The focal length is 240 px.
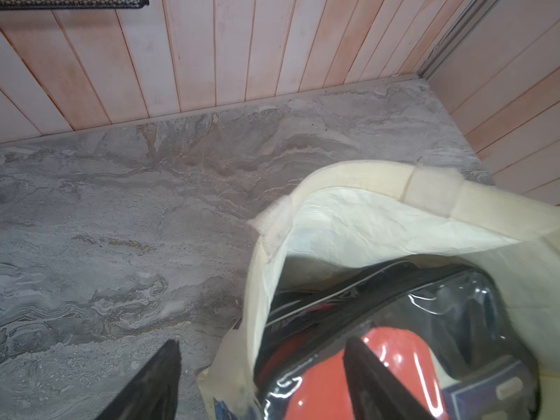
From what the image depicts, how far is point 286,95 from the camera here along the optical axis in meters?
0.537

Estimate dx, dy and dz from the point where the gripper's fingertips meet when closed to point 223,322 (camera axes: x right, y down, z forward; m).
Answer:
(-0.079, 0.108, 0.254)

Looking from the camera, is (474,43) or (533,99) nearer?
(533,99)

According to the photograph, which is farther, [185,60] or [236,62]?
[236,62]

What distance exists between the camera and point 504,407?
0.220 meters

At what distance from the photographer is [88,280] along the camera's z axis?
12.76 inches

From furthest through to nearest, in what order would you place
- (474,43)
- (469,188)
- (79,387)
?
(474,43) > (79,387) > (469,188)

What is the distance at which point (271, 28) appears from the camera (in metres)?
0.423

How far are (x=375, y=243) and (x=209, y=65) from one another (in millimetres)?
406

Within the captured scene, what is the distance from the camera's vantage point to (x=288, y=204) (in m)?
0.169

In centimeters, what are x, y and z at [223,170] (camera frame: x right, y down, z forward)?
(-10.9, -6.8, 43.6)

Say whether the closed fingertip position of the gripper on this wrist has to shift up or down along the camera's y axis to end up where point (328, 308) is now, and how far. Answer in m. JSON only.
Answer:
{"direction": "down", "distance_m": 0.044}

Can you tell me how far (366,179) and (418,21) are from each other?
1.803ft

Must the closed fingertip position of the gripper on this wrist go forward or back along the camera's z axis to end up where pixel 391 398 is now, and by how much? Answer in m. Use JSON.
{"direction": "back", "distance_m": 0.029}

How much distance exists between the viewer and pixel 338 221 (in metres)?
0.240

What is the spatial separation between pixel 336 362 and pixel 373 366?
134 millimetres

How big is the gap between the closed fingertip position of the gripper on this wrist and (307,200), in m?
0.131

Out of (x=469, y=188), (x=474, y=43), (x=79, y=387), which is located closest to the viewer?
(x=469, y=188)

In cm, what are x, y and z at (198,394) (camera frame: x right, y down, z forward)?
(-11.2, 23.7, 31.0)

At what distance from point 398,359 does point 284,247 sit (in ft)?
0.458

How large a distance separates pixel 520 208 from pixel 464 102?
612 mm

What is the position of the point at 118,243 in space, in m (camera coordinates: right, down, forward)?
(-0.256, 0.050, 0.351)

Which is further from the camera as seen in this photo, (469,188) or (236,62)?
(236,62)

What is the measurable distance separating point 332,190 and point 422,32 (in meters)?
0.601

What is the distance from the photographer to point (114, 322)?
314 millimetres

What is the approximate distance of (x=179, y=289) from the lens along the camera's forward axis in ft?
1.144

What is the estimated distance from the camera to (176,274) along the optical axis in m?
0.356
